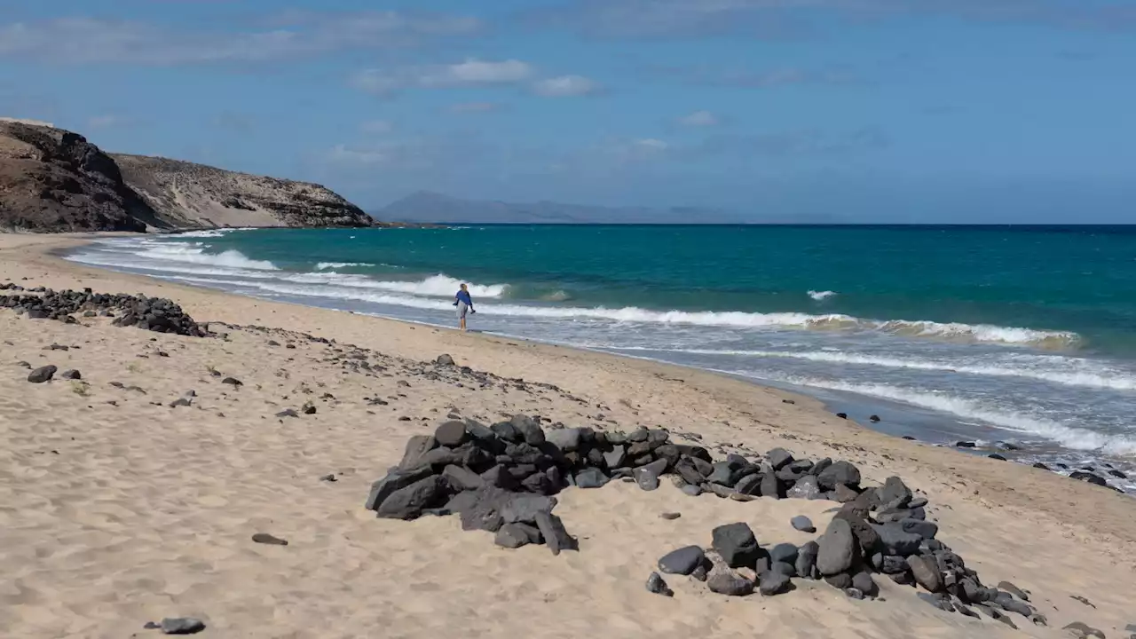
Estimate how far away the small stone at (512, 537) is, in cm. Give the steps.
Edge pixels: (494, 540), (530, 540)
Real size ≈ 27.7 cm
Apparent size = 530 - 494 = 36 px
Focal length ≈ 960 px
Distance from the camera = focal length · real size / apparent size = 960 · 27.7 / 36 = 738.7 cm
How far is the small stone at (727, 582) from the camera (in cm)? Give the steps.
Edge pixels: (707, 577), (754, 587)
Real size ≈ 33.2 cm
Apparent size = √((754 - 707)² + (587 - 577)²) = 48 px
Distance from the camera = focal length · real size / apparent size = 960 · 33.2 / 48 = 664.0 cm
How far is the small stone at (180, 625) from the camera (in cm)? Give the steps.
Edge pixels: (159, 625), (205, 625)
Real size ≈ 25.6 cm
Apparent size = 205 - 159 = 46 px
Distance from the camera = focal length · real size / apparent size = 960 · 25.6 / 46 = 534.3 cm
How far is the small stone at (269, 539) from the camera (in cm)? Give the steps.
Edge pixels: (251, 537), (287, 542)
Real size ≈ 26.3 cm
Apparent size = √((287 - 251)² + (542 - 537)²) = 36 px
Distance from the camera = focal length · real size / apparent size = 960 · 26.3 / 36 = 701.3 cm
